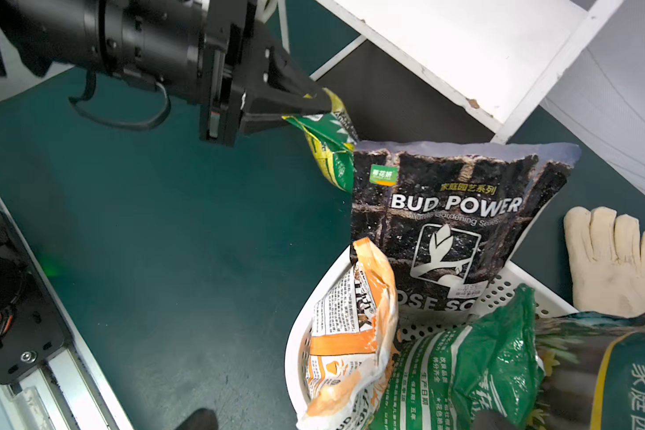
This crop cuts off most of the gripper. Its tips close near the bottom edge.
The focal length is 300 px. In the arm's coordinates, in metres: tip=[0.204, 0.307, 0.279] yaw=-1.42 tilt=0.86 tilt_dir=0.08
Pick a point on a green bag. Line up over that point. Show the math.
Green bag: at (471, 369)
Spot straight below the gripper: (327, 412)
Error right in the image ≈ 0.101 m
Error up in the image ≈ 0.025 m
Image right, in the arm's axes = (cos(yaw), sin(yaw)) = (cos(-1.42), sin(-1.42)) = (0.150, -0.989)
Image up, in the arm's axes = (-sin(yaw), cos(yaw)) = (0.989, 0.150)
Move = error right × image right + error up × image up = 0.101 × (0.150, -0.989) + 0.025 × (0.989, 0.150) = (0.040, -0.096) m
New position = tip + move = (0.204, 0.307) + (0.040, -0.096) = (0.244, 0.211) m
Distance to move = √(0.040² + (-0.096)²) = 0.104 m
Lined up before moving (within 0.02 m)? 0.104 ≥ 0.02, so no
